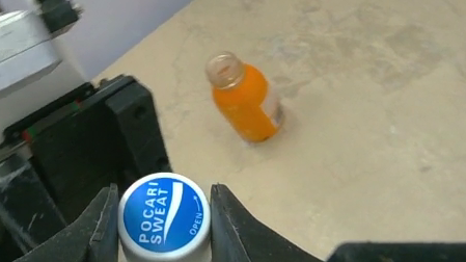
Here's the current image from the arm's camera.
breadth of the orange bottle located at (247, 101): 6.1 cm
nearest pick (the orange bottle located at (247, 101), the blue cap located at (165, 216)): the blue cap
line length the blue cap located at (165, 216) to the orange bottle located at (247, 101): 37.5 cm
